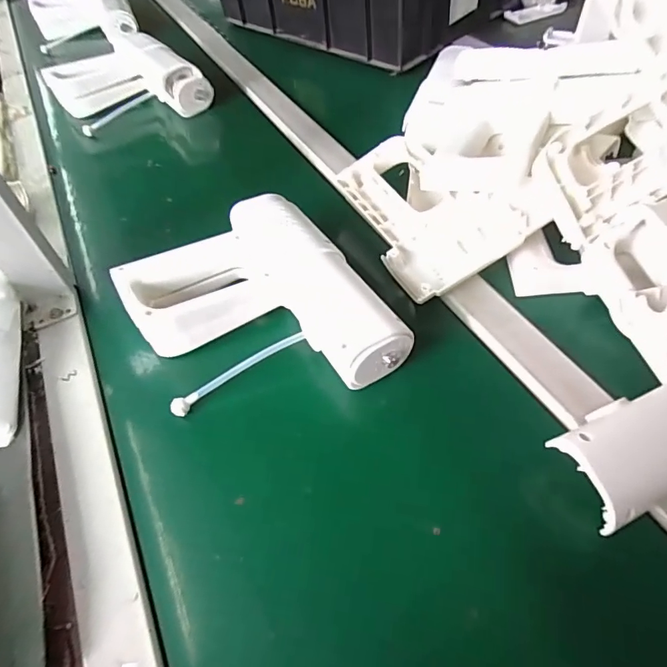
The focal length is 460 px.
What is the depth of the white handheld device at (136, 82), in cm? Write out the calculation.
Edge pixels: (54, 97), (199, 69)
Actual span: about 21.3 cm
Span in the image = sqrt((199 - 54)^2 + (97 - 69)^2) = 148 px
Depth = focal length * actual span / span in the image = 460 * 21.3 / 148 = 66.2 cm
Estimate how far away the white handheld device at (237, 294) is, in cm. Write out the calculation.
Edge pixels: (122, 306), (390, 308)
Actual span: about 22.4 cm
Span in the image = sqrt((390 - 122)^2 + (308 - 306)^2) = 268 px
Depth = focal length * actual span / span in the image = 460 * 22.4 / 268 = 38.4 cm
